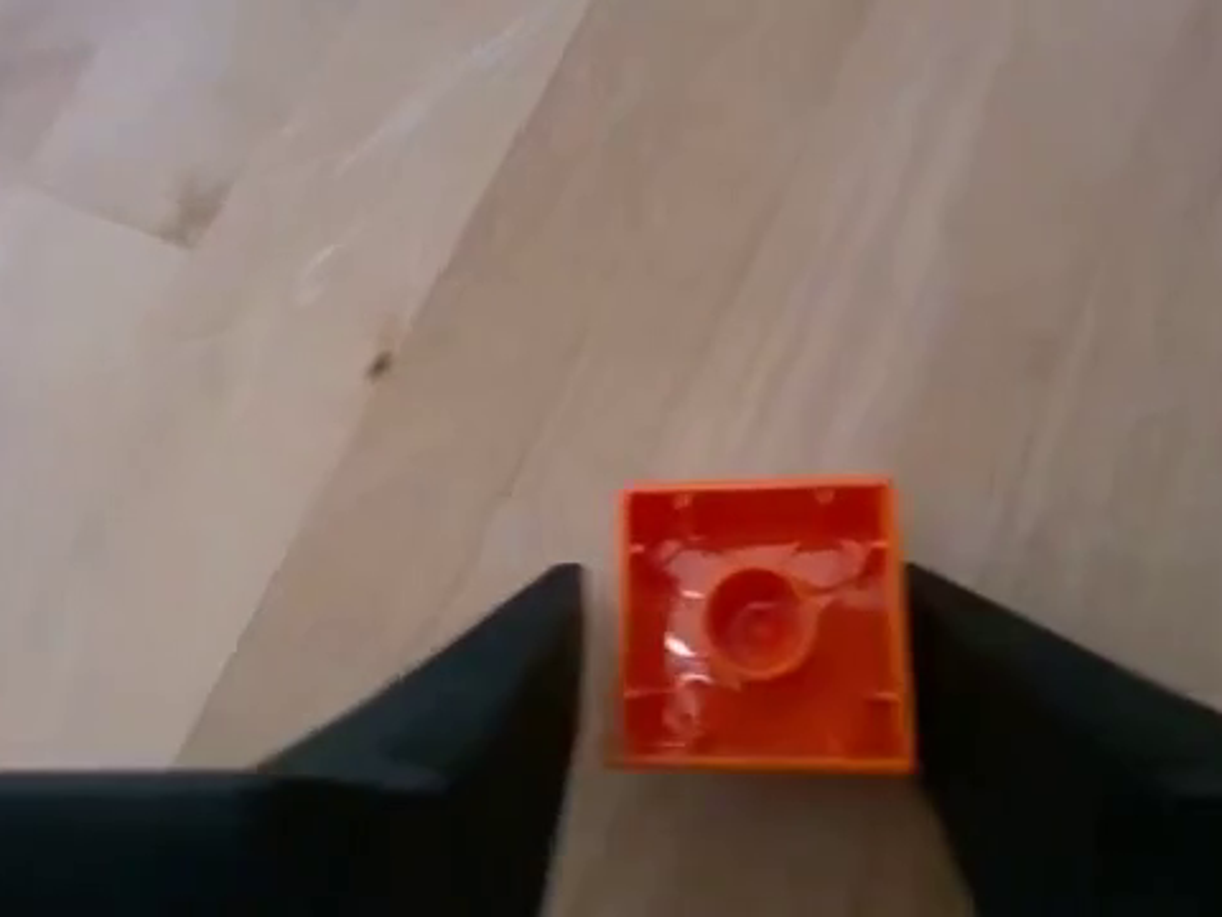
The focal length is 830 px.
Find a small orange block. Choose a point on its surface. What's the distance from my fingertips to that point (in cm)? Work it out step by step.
Where the fingertips would meet: pixel (727, 612), depth: about 11.0 cm
Small orange block: pixel (765, 640), depth: about 8.8 cm
Forward = object depth - fingertip depth = 8.8 - 11.0 = -2.2 cm
Right of the fingertips: about 0.2 cm
Down from the fingertips: about -0.1 cm
Distance = sqrt(forward^2 + right^2 + down^2) = sqrt((-2.2)^2 + 0.2^2 + (-0.1)^2) = 2.2 cm
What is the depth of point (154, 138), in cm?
15.1
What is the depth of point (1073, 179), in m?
0.120
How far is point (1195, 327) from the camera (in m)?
0.111
